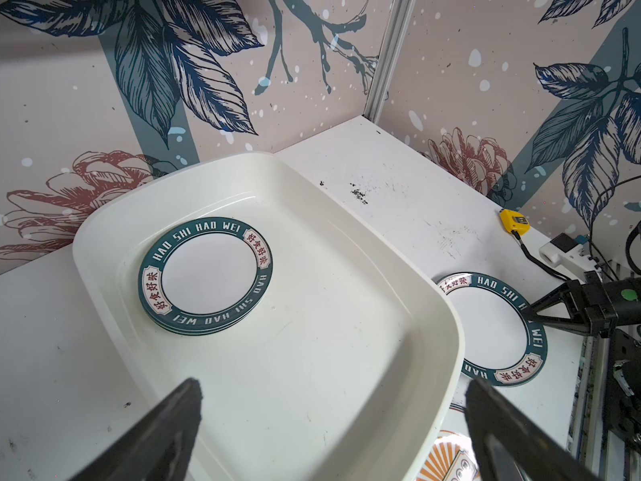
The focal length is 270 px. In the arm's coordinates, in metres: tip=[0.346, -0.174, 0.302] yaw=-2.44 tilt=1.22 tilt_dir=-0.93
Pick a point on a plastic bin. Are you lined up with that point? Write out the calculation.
Plastic bin: at (324, 366)
Going straight down, the gripper lands at: (290, 463)
Offset right in the image ≈ 0.037 m
Offset up in the image ≈ 0.098 m
Image right, in the arm's axes = (cos(yaw), sin(yaw)) = (cos(-2.44), sin(-2.44)) = (-0.764, -0.645)
Image up, in the arm's axes = (-sin(yaw), cos(yaw)) = (0.645, -0.764)
Move = offset right × image right + offset up × image up = 0.037 × (-0.764, -0.645) + 0.098 × (0.645, -0.764) = (0.035, -0.099) m
New position = tip + move = (0.346, -0.174) + (0.035, -0.099) = (0.381, -0.273) m
Distance to move = √(0.035² + (-0.099)²) = 0.105 m
Lined up (within 0.02 m)? 0.105 ≥ 0.02, so no
